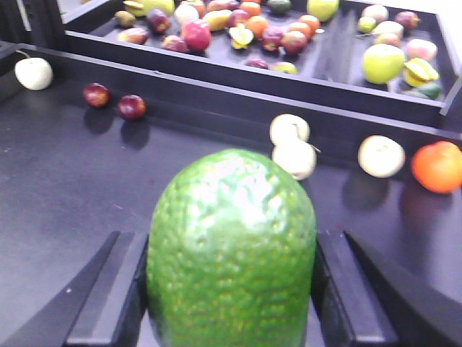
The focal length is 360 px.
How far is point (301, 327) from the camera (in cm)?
11.2
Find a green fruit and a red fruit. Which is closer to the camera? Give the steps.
Green fruit: at (233, 235), depth ≈ 10.1 cm
Red fruit: at (97, 95), depth ≈ 86.1 cm
Depths: 10.1 < 86.1
Answer: green fruit
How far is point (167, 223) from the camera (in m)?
0.110
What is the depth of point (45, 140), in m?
0.794
